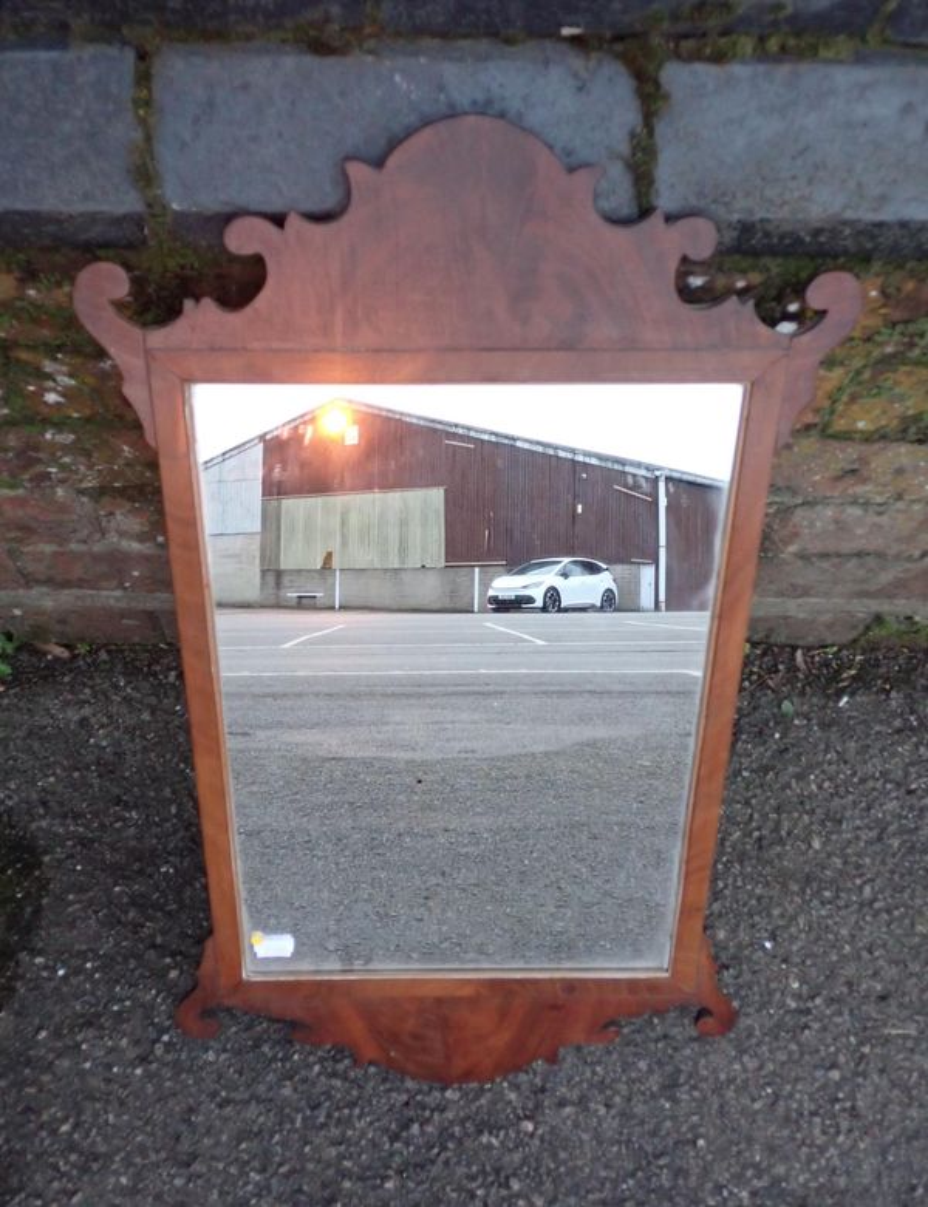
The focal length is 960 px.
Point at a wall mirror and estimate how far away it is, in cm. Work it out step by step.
Position in the image: (463, 605)
Edge pixels: (447, 1076), (478, 118)
Apparent size = sqrt((478 - 447)**2 + (1076 - 118)**2) = 959 px
True size ~ 87.7 cm
Depth = focal length * true size / apparent size = 960 * 87.7 / 959 = 87.8 cm
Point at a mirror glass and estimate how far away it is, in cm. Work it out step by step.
Position in the image: (463, 665)
Edge pixels: (440, 966), (477, 387)
Apparent size = sqrt((477 - 440)**2 + (966 - 387)**2) = 580 px
True size ~ 55.3 cm
Depth = focal length * true size / apparent size = 960 * 55.3 / 580 = 91.5 cm
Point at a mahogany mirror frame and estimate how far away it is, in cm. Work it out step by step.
Position in the image: (461, 317)
Edge pixels: (446, 1082), (477, 116)
Apparent size = sqrt((477 - 446)**2 + (1082 - 116)**2) = 966 px
True size ~ 76.1 cm
Depth = focal length * true size / apparent size = 960 * 76.1 / 966 = 75.6 cm
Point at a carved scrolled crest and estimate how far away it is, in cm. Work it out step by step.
Position in the image: (466, 271)
Edge pixels: (82, 277), (849, 277)
Apparent size = 849 - 82 = 767 px
True size ~ 58.8 cm
Depth = focal length * true size / apparent size = 960 * 58.8 / 767 = 73.6 cm
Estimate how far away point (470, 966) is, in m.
0.973
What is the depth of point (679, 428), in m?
0.799
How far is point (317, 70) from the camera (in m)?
0.718
